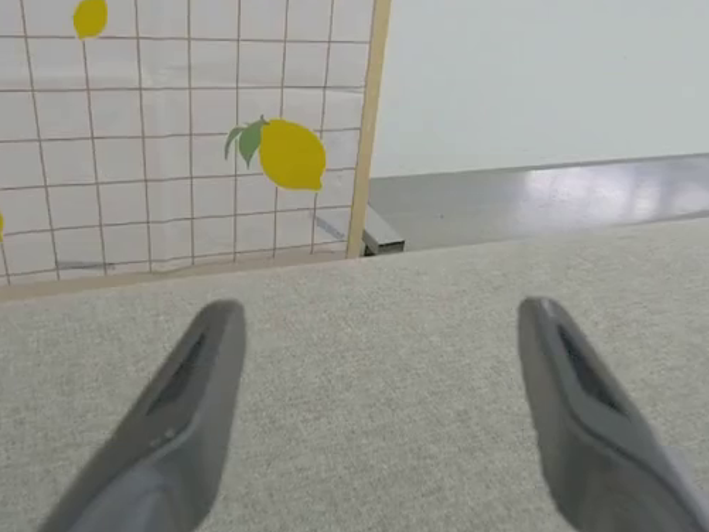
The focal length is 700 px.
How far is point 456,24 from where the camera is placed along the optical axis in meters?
0.942

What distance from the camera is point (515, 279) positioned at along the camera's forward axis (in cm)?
29.6

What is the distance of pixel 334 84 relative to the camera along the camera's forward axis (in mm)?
742

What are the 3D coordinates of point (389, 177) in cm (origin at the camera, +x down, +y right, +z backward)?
(-13.2, 5.0, -103.8)

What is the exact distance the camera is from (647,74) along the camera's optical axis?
44.15 inches

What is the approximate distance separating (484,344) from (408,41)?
0.753m

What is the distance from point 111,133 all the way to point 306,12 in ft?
0.744

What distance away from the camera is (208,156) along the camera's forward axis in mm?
733

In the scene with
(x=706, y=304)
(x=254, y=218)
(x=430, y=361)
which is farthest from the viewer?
(x=254, y=218)

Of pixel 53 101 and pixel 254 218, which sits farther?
pixel 254 218

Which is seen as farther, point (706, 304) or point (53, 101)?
point (53, 101)

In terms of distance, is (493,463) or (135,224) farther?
(135,224)

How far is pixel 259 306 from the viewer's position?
0.257 meters

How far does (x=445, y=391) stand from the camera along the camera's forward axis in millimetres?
221

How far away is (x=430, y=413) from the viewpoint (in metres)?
0.211

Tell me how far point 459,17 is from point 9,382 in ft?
2.801

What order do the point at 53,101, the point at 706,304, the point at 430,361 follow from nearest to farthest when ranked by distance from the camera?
1. the point at 430,361
2. the point at 706,304
3. the point at 53,101

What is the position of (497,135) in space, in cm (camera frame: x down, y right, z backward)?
(-20.1, 21.6, -106.9)

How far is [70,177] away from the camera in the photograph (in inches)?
27.16

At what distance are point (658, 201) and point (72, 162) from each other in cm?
98.3

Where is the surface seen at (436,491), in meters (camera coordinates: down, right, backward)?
(0.060, 0.021, -0.185)

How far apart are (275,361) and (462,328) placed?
0.071m

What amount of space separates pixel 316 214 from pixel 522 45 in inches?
16.67
